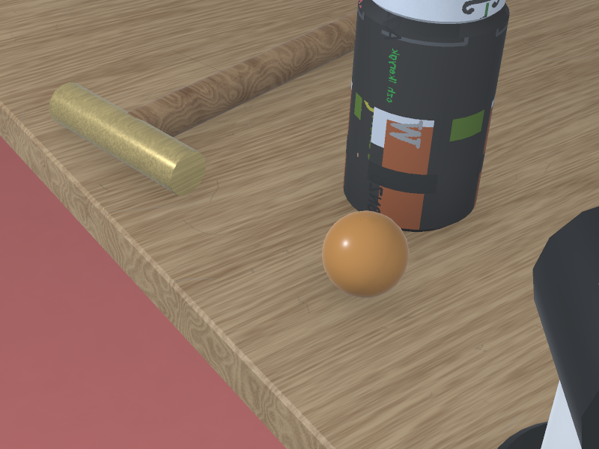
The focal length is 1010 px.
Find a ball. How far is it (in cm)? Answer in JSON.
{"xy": [365, 254], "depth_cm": 47.5}
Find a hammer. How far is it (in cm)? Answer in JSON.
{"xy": [193, 106], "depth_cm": 60.9}
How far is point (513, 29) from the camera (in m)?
0.764
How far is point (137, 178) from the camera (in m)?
0.580
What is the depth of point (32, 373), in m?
1.709
